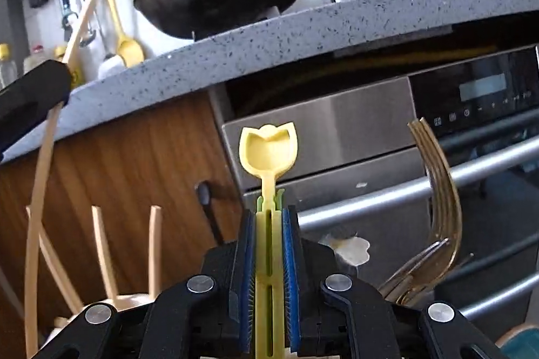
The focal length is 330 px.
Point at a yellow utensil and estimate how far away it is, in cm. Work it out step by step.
Pixel: (268, 150)
Edge pixels: (245, 169), (292, 165)
Apparent size = √((292 - 245)² + (169 - 165)²) = 47 px
True size ≈ 2.0 cm
Distance from the camera = focal length · true size / apparent size = 330 · 2.0 / 47 = 14.0 cm
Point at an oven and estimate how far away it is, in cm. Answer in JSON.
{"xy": [523, 123], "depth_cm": 32.3}
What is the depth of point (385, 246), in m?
0.36
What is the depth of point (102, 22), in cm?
82.9
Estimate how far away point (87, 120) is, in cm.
30.9
